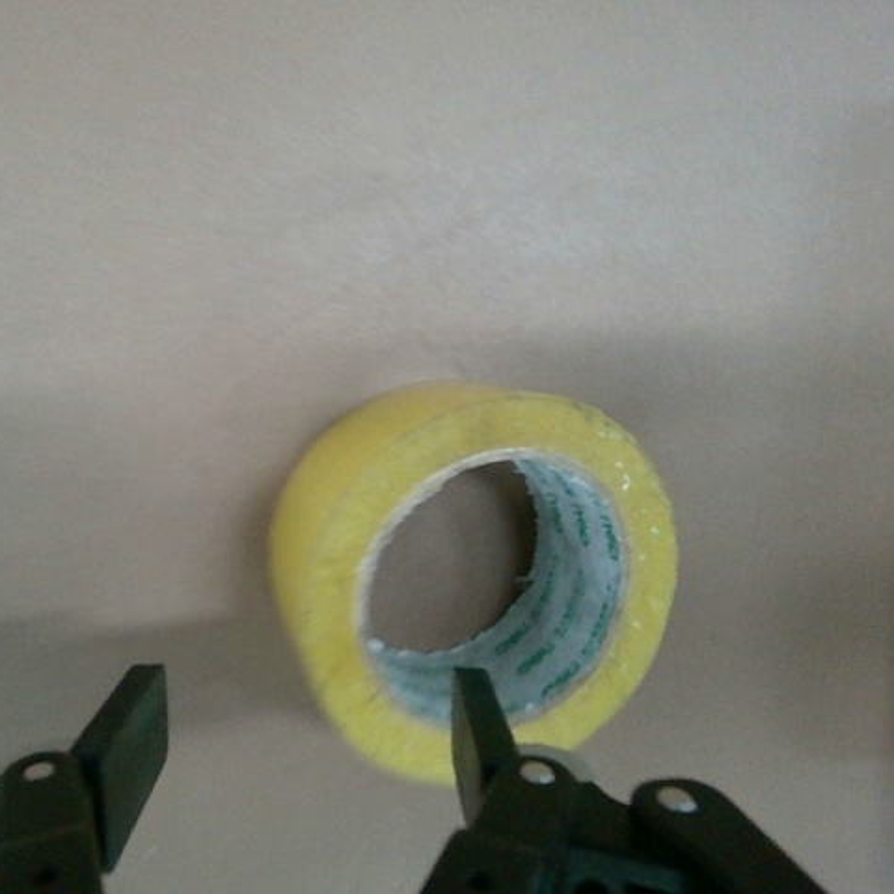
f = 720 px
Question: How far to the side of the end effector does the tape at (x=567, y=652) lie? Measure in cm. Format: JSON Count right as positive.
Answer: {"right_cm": 7}

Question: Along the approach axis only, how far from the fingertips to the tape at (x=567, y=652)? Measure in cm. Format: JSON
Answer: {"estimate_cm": 4}

